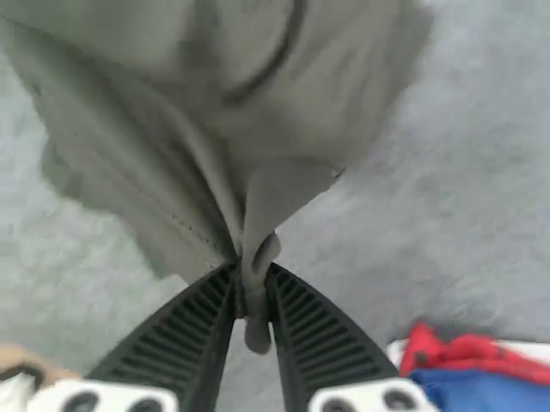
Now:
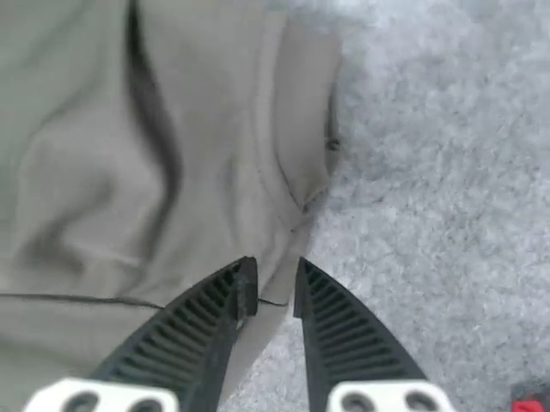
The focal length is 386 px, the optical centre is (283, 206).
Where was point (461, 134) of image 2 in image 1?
[459, 122]
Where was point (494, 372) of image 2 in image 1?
[408, 301]
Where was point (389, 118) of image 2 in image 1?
[421, 90]
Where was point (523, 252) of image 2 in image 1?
[462, 221]
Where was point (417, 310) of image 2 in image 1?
[379, 235]
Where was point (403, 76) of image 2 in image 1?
[442, 66]
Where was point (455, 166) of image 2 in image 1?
[447, 143]
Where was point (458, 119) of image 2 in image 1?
[462, 112]
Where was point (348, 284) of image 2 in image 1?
[343, 197]
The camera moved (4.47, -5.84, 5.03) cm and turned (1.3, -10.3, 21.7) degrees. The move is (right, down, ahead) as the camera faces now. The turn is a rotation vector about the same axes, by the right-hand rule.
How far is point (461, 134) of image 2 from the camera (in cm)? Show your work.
In image 1: (459, 122)
Lens distortion: small
Corrected for the turn = (459, 122) rotated by (-1.3, 10.3, -21.7) degrees = (500, 45)
Shift in y = 45 − 134 = -89 px
Pixels from centre = 45 − 206 = -161 px
Depth = (focal length × move down − pixels from centre × move ahead) / shift = (386 × (-5.84) − (-161) × 5.03) / (-89) = (-2254.24 − (-809.83)) / (-89) = -1444.41 / (-89) = 16.2 cm
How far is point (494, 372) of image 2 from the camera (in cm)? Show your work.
In image 1: (408, 301)
Lens distortion: small
Corrected for the turn = (408, 301) rotated by (-1.3, 10.3, -21.7) degrees = (521, 247)
Shift in y = 247 − 372 = -125 px
Pixels from centre = 247 − 206 = 41 px
Depth = (focal length × move down − pixels from centre × move ahead) / shift = (386 × (-5.84) − 41 × 5.03) / (-125) = (-2254.24 − 206.23) / (-125) = -2460.47 / (-125) = 19.7 cm
